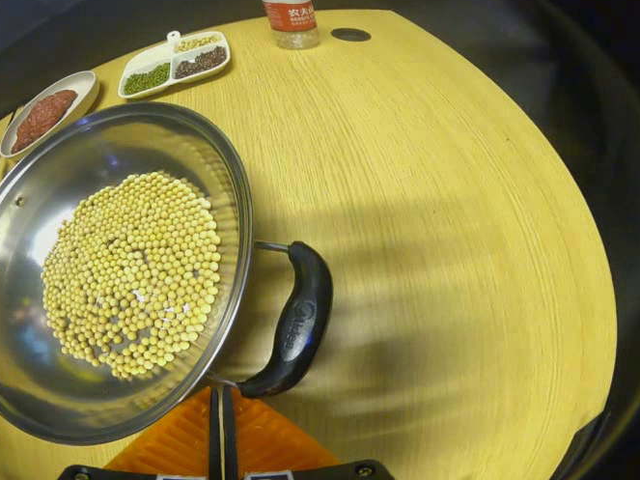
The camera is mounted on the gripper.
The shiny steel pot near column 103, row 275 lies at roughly 19.3cm from the camera.
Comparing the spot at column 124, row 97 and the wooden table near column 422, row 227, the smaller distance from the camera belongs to the wooden table near column 422, row 227.
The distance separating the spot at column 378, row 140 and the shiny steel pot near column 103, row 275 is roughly 27.3cm.
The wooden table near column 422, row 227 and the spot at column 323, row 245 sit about 8.2cm from each other.
